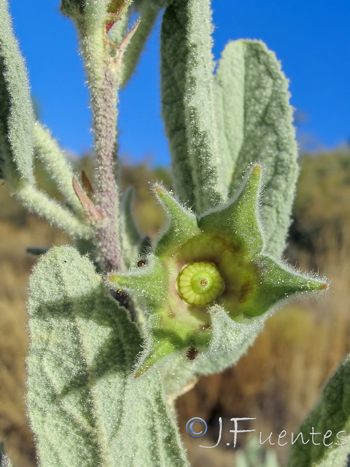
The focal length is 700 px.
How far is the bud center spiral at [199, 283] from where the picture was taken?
Approximately 7.7 cm
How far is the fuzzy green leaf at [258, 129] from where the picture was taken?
Approximately 9.8 cm
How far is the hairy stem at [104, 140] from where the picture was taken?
Approximately 8.2 cm
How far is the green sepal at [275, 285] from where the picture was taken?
Approximately 7.0 cm
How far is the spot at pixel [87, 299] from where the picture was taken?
Approximately 7.3 cm
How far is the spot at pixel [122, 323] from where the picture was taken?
Approximately 7.4 cm
